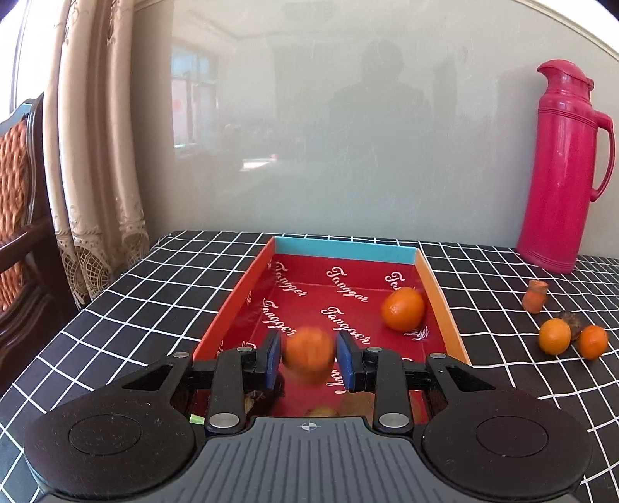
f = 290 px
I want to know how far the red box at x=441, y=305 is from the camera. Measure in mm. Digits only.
212
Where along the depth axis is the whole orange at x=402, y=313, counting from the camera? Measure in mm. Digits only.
246
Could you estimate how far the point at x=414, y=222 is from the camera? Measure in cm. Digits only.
50
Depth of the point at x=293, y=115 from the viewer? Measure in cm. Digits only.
45
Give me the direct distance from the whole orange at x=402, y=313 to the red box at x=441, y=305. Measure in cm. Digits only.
4
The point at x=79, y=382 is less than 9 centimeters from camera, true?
no
